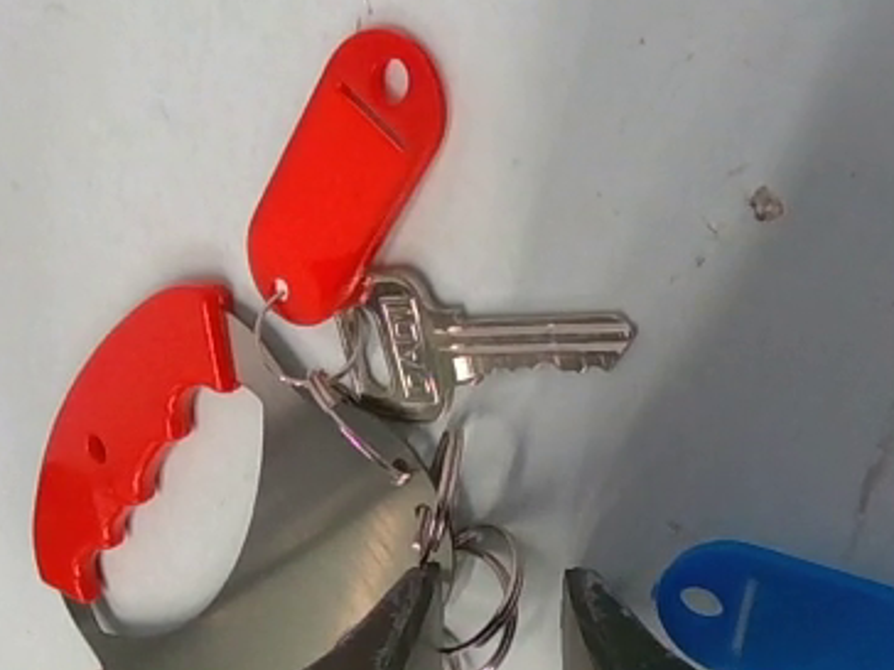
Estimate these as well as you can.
If an outpainting tool extended the scene outward past the blue-capped key at [882, 656], away from the oblong red plastic tag at [369, 128], which border would grow, left or right?
right
Seen from the wrist camera, if the arm fetches the blue-capped key at [882, 656] and brings it back to the gripper's starting point, is the trip out a move to the left?
no
